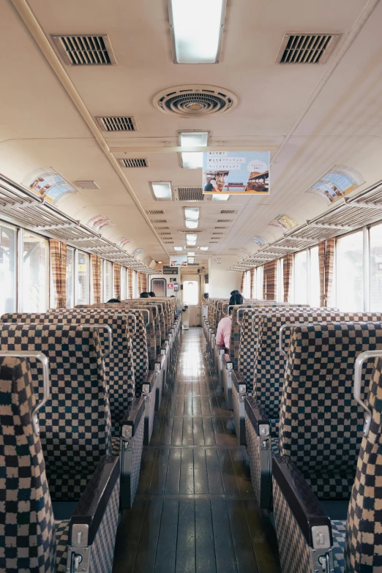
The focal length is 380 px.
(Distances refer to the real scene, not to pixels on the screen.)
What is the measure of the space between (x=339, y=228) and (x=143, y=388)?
5.41 meters

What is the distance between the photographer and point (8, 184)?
4605 millimetres

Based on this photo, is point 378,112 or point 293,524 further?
point 378,112

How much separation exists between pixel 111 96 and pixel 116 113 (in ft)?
1.07

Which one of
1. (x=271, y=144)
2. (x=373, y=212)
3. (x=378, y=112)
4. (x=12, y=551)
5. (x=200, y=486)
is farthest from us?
(x=373, y=212)

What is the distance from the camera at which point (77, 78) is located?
3.01 m

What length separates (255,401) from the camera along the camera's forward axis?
2619 mm

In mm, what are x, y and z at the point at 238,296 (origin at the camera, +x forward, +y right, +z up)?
(6492, 827, -177)

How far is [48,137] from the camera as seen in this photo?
4.11m

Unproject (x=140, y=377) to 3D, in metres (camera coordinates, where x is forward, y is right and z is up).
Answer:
(3.40, -0.46, -0.83)

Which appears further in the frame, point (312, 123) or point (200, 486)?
point (312, 123)

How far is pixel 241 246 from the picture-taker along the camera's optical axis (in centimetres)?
1389

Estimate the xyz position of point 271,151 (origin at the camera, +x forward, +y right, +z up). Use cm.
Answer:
(449, 96, 161)

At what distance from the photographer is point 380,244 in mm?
6789

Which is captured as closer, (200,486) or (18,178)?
(200,486)

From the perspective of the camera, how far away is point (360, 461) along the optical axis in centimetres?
108

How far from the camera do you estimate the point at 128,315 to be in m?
2.79

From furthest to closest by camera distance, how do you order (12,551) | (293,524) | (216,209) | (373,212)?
(216,209)
(373,212)
(293,524)
(12,551)

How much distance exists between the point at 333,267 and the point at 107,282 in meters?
8.33

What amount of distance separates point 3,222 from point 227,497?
5.63 metres

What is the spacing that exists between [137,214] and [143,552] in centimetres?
702

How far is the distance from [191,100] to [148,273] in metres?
16.3

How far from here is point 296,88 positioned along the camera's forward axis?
3205 mm
